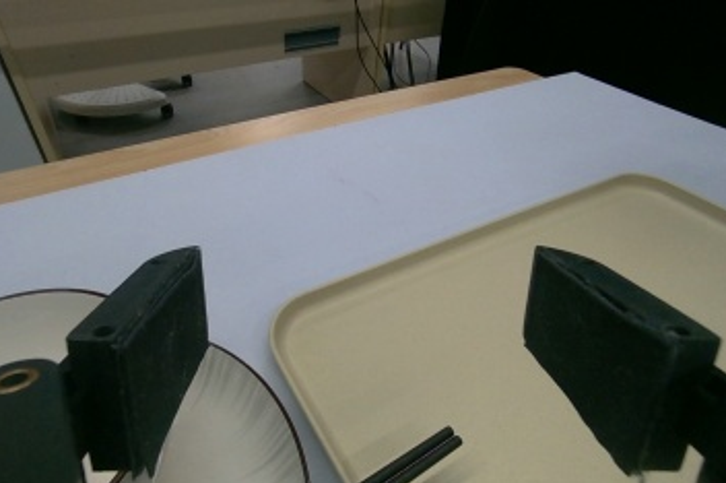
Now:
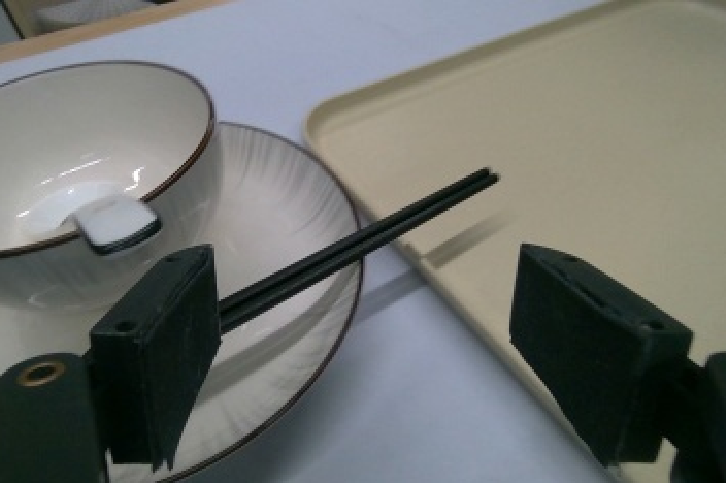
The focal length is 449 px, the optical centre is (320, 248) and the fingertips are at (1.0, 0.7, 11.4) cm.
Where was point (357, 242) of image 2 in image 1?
out of view
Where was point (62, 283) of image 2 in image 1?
out of view
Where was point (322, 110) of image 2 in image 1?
[294, 307]
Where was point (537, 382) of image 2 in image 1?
out of view
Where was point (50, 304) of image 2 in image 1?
out of view
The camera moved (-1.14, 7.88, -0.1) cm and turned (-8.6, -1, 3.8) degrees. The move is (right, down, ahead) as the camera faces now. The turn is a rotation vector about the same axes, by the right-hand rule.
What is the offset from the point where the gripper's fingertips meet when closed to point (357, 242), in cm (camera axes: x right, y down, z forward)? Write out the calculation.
Match in image 1: out of view, so can't triangulate
Estimated depth ≈ 16.6 cm
Right of the camera = (x − centre x) × depth / focal length = (357 − 320) × 16.6 / 449 = 1.4 cm
Down from the camera = (y − centre y) × depth / focal length = (242 − 248) × 16.6 / 449 = -0.2 cm
Offset = (right, down, depth) − fingertips = (1.4, -0.2, 16.6) − (1.0, 0.7, 11.4) = (0.4, -0.9, 5.2) cm
Is that point where the fingertips would close? no
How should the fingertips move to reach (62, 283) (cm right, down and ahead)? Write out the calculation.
Match in image 1: out of view, so can't triangulate
Estimated depth ≈ 13.8 cm
Right of the camera = (x − centre x) × depth / focal length = (62 − 320) × 13.8 / 449 = -7.9 cm
Down from the camera = (y − centre y) × depth / focal length = (283 − 248) × 13.8 / 449 = 1.1 cm
Offset = (right, down, depth) − fingertips = (-7.9, 1.1, 13.8) − (1.0, 0.7, 11.4) = (-8.9, 0.4, 2.4) cm
Is that point where the fingertips would close? no
